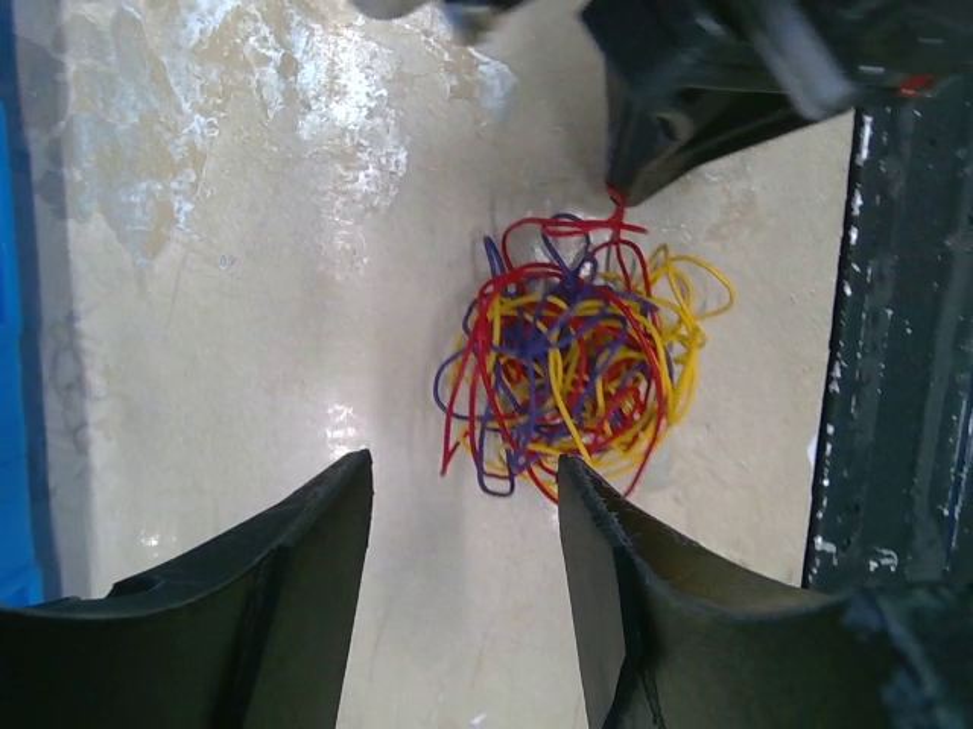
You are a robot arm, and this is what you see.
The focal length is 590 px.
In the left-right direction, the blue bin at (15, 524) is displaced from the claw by 150 mm to the left.
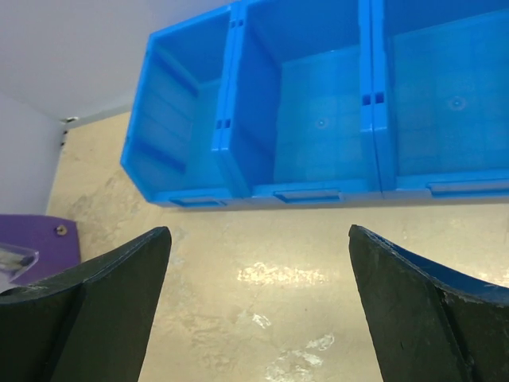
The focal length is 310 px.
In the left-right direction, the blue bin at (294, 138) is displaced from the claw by 46 mm to the right.
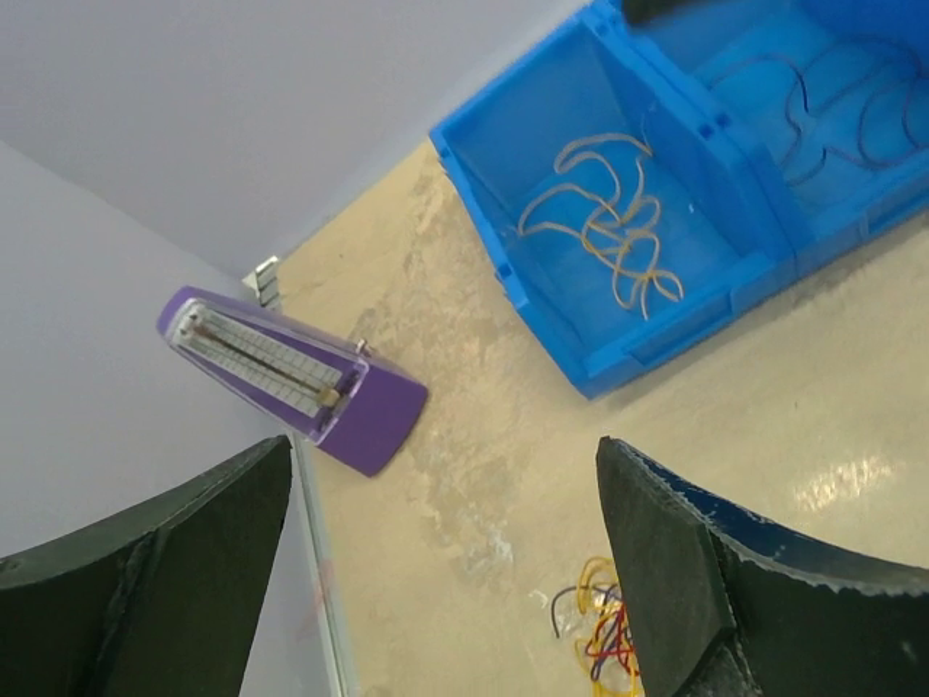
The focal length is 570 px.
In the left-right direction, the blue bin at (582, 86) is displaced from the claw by 99 mm to the right.
